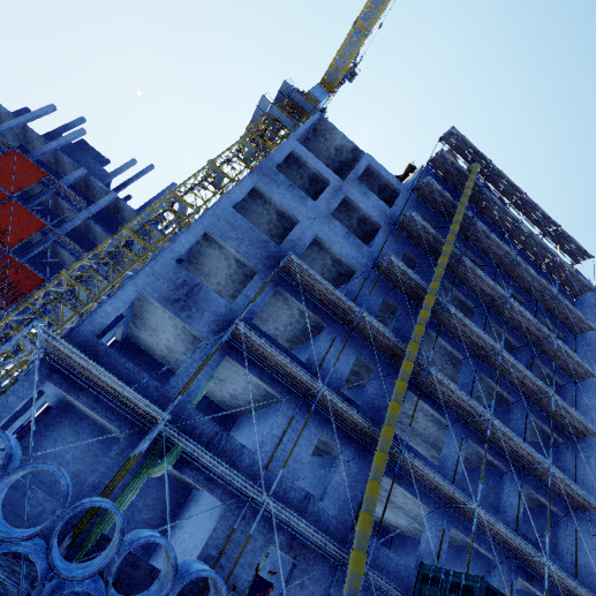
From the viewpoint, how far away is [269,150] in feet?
120

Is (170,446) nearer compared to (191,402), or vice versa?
(170,446)

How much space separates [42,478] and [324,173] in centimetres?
2018

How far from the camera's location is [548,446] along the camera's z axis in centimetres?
2270

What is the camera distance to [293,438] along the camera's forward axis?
14581 millimetres

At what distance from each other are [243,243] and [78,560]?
11789 mm

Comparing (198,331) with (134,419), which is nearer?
(134,419)

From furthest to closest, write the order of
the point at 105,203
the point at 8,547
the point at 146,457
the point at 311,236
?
1. the point at 105,203
2. the point at 311,236
3. the point at 146,457
4. the point at 8,547

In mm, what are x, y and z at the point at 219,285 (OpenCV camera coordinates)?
(-4227, -760, 20317)

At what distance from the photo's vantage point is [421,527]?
20.0m

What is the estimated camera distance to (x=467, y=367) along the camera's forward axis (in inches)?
797

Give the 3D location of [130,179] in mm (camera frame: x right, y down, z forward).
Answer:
(-23056, -16602, 51118)

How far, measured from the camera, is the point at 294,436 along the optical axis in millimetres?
14628

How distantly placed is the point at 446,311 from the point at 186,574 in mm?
16065

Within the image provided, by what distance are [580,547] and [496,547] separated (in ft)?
20.0

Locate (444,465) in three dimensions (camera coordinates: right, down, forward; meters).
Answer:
(6.72, 7.57, 17.17)

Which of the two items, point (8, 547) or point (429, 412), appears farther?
point (429, 412)

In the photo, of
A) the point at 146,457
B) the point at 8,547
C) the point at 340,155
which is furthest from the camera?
the point at 340,155

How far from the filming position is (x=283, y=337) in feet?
69.2

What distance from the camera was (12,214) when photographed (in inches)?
1329

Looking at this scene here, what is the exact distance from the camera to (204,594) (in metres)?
11.7

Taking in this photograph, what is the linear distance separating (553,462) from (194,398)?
21.4 meters

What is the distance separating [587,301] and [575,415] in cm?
1412
